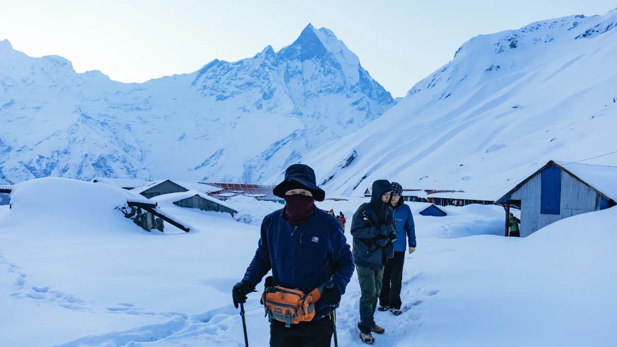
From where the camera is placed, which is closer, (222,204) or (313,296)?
(313,296)

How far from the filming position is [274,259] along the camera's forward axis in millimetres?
3379

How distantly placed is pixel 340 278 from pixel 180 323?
3.49 m

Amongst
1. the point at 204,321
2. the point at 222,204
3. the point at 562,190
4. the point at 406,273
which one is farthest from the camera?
the point at 222,204

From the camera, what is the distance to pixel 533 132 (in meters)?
75.2

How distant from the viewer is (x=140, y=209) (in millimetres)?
17297

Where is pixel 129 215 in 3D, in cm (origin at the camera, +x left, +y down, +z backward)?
(795, 187, -1652)

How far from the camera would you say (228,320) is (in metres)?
5.86

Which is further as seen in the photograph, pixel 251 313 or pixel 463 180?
pixel 463 180

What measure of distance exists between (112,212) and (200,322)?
1238 cm

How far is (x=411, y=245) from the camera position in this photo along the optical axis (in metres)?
6.22

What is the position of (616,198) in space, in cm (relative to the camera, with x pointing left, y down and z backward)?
(-1195, 98, -1445)

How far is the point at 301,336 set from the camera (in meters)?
3.18

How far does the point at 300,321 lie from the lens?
9.98 ft

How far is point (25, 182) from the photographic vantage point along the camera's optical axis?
17.1 m

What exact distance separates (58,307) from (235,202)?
96.2ft

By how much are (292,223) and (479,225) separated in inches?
896

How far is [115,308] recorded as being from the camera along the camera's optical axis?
6.00m

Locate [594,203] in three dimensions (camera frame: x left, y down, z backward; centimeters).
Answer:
(-1152, 122, -1500)

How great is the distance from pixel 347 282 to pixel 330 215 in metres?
0.61

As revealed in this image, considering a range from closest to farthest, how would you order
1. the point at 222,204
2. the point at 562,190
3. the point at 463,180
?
the point at 562,190 → the point at 222,204 → the point at 463,180

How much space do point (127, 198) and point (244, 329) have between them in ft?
51.2

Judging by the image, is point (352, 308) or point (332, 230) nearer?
point (332, 230)
